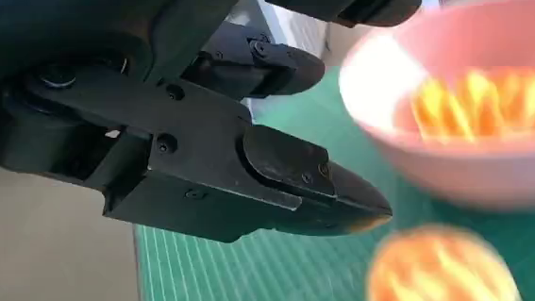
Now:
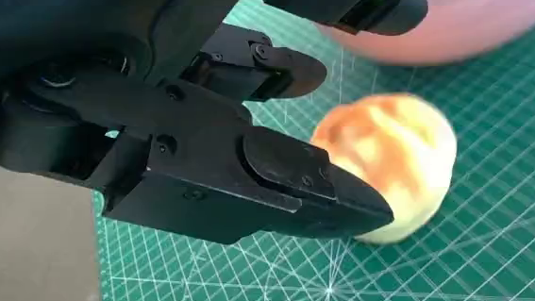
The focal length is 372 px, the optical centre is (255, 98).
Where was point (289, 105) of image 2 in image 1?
hidden
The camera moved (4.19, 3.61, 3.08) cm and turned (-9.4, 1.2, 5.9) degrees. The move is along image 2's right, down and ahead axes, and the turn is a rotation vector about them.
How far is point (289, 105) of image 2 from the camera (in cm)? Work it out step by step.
Same point in image 1: hidden, so can't triangulate
Depth ≈ 27.9 cm
